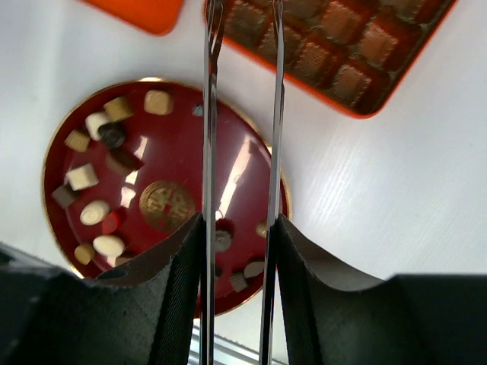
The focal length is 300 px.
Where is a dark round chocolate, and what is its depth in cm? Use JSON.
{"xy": [112, 132], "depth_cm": 32.8}
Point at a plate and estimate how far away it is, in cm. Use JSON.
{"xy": [164, 142], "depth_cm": 34.6}
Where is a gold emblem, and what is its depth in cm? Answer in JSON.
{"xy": [166, 203], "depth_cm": 36.7}
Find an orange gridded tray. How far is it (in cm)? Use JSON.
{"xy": [351, 49], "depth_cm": 29.6}
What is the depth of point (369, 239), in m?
0.355
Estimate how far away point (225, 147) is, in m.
0.339
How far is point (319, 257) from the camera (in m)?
0.089
